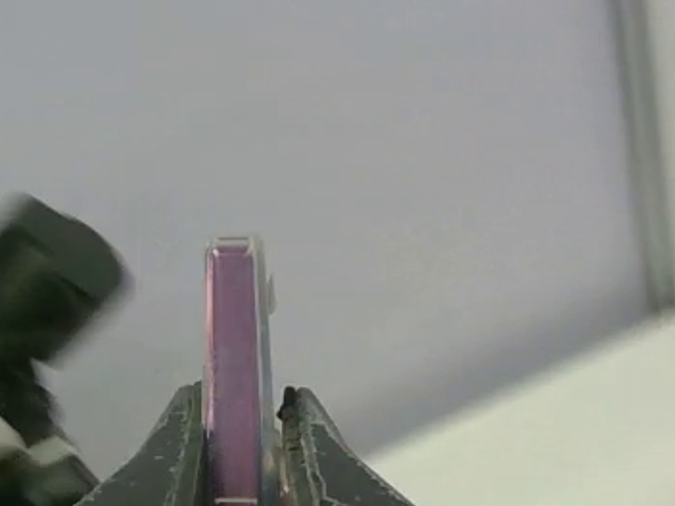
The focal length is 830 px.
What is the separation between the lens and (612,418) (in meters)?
0.859

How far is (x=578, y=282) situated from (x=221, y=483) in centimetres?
92.8

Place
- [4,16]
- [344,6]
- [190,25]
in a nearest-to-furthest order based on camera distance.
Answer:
[4,16]
[190,25]
[344,6]

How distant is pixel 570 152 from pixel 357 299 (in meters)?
0.282

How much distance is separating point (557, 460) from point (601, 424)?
0.066 metres

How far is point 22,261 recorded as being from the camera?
377mm

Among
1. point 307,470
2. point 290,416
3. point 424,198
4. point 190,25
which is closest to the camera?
point 307,470

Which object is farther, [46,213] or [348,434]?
[348,434]

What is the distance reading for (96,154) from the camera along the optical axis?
74.5 cm

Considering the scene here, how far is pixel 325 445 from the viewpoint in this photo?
109 millimetres

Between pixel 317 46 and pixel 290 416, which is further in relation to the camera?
pixel 317 46

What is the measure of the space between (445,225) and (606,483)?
305mm

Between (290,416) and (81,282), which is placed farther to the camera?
(81,282)

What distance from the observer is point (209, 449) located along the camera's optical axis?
0.117 metres

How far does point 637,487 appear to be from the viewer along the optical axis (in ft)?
2.515

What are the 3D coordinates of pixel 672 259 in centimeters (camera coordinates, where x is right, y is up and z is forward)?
(38.4, -1.0, 100.0)

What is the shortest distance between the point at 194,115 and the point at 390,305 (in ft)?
0.983

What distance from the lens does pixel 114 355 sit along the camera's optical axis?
2.657 feet

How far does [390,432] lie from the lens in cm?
96.3

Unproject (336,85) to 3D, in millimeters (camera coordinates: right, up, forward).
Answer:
(-3, 160, 811)

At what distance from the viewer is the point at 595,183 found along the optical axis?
95.9 cm

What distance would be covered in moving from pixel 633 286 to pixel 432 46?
15.95 inches

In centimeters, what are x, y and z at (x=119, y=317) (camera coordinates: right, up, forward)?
(-21.5, -6.4, 80.0)
